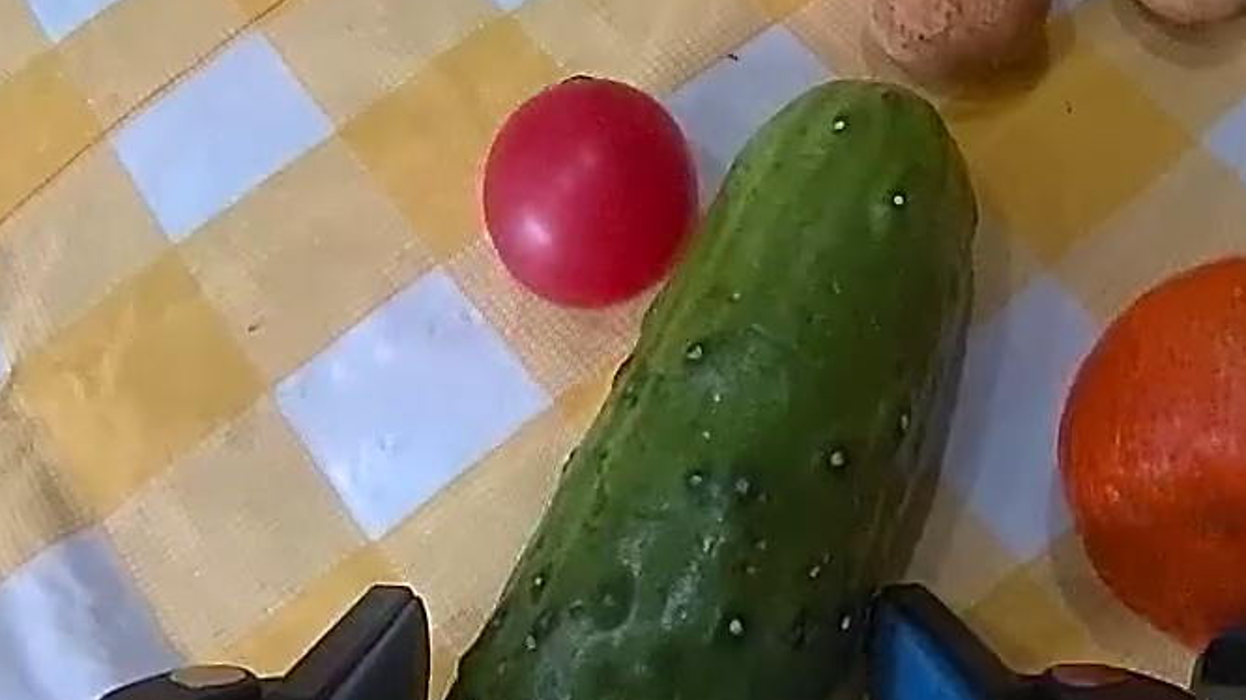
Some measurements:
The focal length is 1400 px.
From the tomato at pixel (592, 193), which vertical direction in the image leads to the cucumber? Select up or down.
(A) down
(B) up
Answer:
(A) down
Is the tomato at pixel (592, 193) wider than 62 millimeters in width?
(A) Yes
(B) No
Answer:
(B) No
